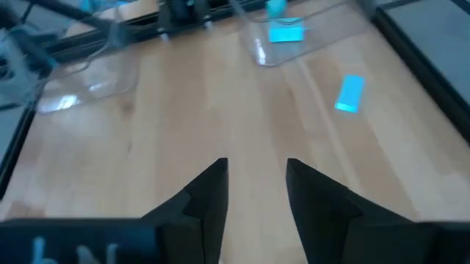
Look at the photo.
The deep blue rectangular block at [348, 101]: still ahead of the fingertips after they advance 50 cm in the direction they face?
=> No.
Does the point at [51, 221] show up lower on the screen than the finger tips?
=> Yes.
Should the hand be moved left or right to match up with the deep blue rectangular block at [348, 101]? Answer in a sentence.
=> To reach the deep blue rectangular block at [348, 101], the hand has to go right.
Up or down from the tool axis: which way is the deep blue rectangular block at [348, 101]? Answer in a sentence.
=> In gripper coordinates, the vertical direction toward the deep blue rectangular block at [348, 101] is down.
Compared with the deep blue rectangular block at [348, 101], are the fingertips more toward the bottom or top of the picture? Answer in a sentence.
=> The fingertips are closer to the bottom edge than the deep blue rectangular block at [348, 101].
